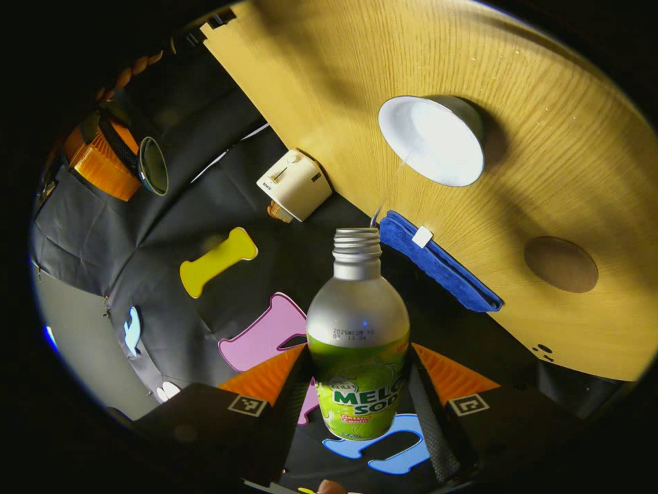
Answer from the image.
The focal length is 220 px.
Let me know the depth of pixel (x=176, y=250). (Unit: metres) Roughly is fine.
0.61 metres
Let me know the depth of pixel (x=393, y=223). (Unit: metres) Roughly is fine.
0.45 metres
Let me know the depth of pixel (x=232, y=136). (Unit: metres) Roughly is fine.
0.53 metres
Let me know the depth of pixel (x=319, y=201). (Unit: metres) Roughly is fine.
0.63 metres
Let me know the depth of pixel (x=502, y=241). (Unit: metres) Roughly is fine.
0.22 metres
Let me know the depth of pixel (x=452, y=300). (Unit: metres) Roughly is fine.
0.46 metres
